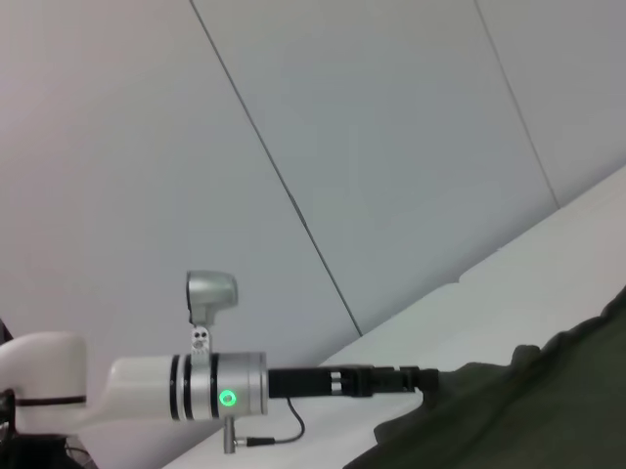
Operator: i need the depth for point (x=432, y=390)
(a) 103.9 centimeters (b) 57.5 centimeters
Robot: b
Operator: How far off is point (x=21, y=125) from whoever took this picture?
(a) 142.7 centimeters (b) 70.7 centimeters
Robot: b
Operator: Guess how far point (x=24, y=357) is from the lens.
(a) 48.6 centimeters (b) 408.7 centimeters (c) 201.0 centimeters (d) 98.8 centimeters
Robot: a
Operator: Which of point (x=130, y=455) and point (x=434, y=378) is at the greater distance from the camera?
(a) point (x=130, y=455) (b) point (x=434, y=378)
Robot: a
Operator: How far off is point (x=319, y=287) from whoever took this picture?
(a) 85.2 centimeters (b) 319.1 centimeters (c) 164.9 centimeters
Robot: a
Operator: What distance separates point (x=432, y=390) from point (x=130, y=455)?
(a) 28.0 centimeters (b) 70.9 centimeters (c) 44.5 centimeters
Robot: c
